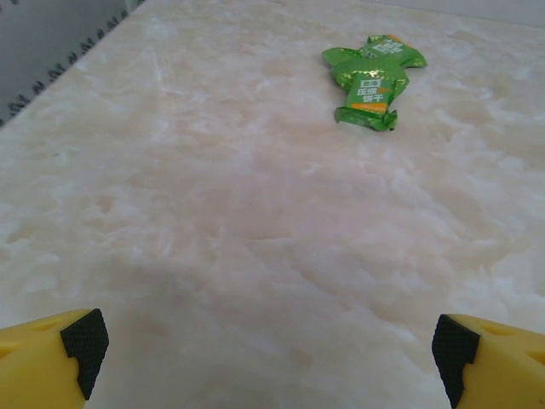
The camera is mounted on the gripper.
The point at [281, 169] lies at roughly 9.2 inches from the camera.
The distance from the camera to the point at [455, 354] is 3.3 inches.
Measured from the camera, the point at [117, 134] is 9.7 inches away.
